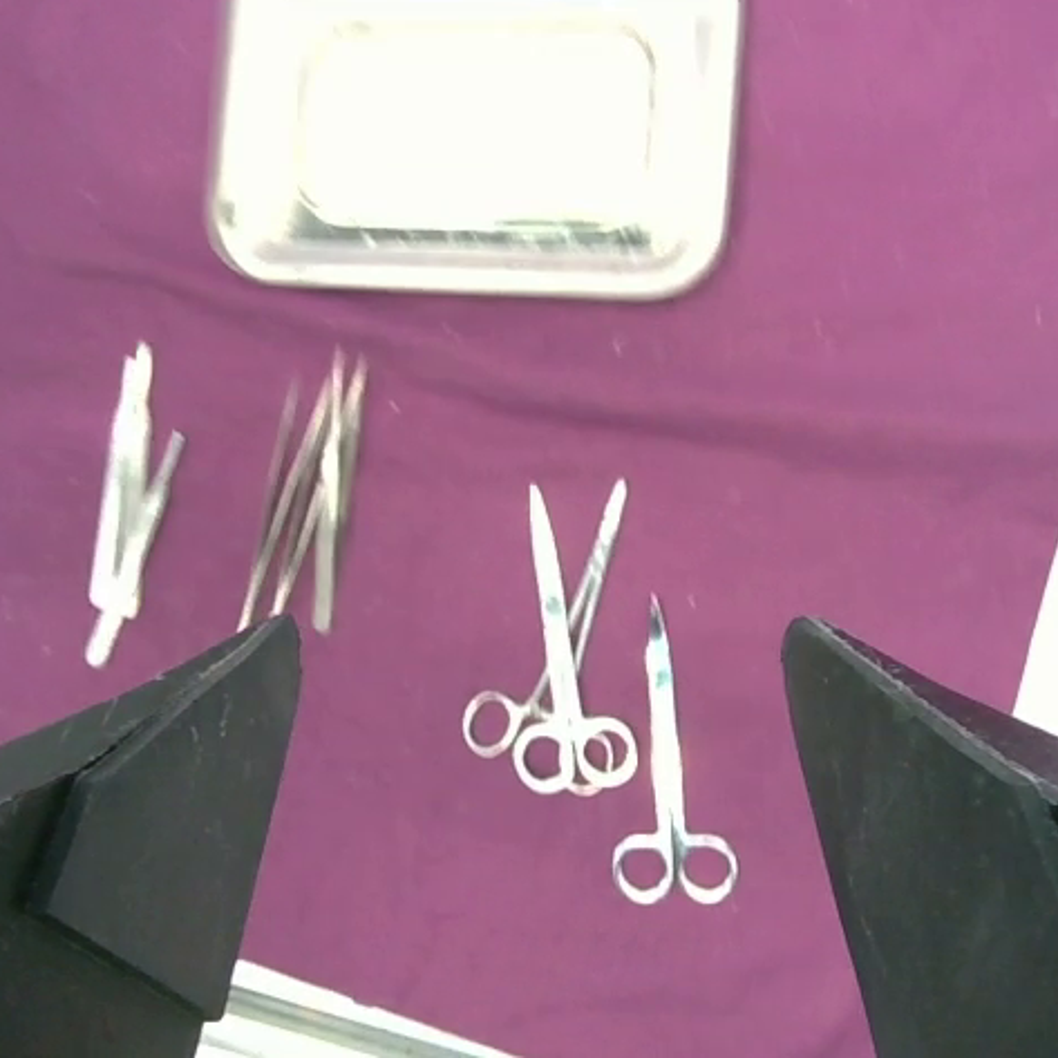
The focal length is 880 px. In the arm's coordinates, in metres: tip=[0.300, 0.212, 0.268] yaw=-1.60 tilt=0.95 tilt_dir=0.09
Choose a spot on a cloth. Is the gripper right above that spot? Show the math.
Cloth: at (851, 432)
Spot straight below the gripper: (641, 611)
Offset right in the picture ≈ 0.093 m
Offset up in the picture ≈ 0.079 m
Picture right, in the arm's axes = (cos(yaw), sin(yaw)) = (cos(-1.60), sin(-1.60)) = (-0.029, -1.000)
Picture up, in the arm's axes = (-sin(yaw), cos(yaw)) = (1.000, -0.029)
Move = offset right · picture right + offset up · picture up = 0.093 · (-0.029, -1.000) + 0.079 · (1.000, -0.029) = (0.076, -0.095) m
Goal = tip + move = (0.300, 0.212) + (0.076, -0.095) = (0.376, 0.117) m
Length of the move = √(0.076² + (-0.095)²) = 0.122 m
Lined up (within 0.02 m)? 0.122 ≥ 0.02, so no
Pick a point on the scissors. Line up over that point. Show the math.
Scissors: at (672, 844)
Spot straight below the gripper: (641, 611)
Offset right in the picture ≈ 0.013 m
Offset up in the picture ≈ -0.105 m
Picture right, in the arm's axes = (cos(yaw), sin(yaw)) = (cos(-1.60), sin(-1.60)) = (-0.029, -1.000)
Picture up, in the arm's axes = (-sin(yaw), cos(yaw)) = (1.000, -0.029)
Move = offset right · picture right + offset up · picture up = 0.013 · (-0.029, -1.000) + (-0.105) · (1.000, -0.029) = (-0.105, -0.010) m
Goal = tip + move = (0.300, 0.212) + (-0.105, -0.010) = (0.195, 0.202) m
Length of the move = √((-0.105)² + (-0.010)²) = 0.105 m
Lined up already (within 0.02 m)? 0.105 ≥ 0.02, so no
